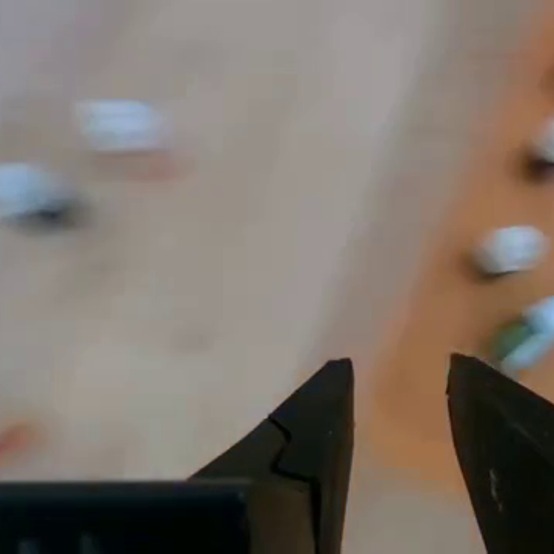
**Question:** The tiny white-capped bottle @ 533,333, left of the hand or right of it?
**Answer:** right

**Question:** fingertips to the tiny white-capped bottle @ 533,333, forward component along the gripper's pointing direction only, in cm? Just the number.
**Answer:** 9.9

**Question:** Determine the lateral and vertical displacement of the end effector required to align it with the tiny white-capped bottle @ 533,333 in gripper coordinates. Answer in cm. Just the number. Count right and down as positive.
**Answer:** 6.9, 3.9

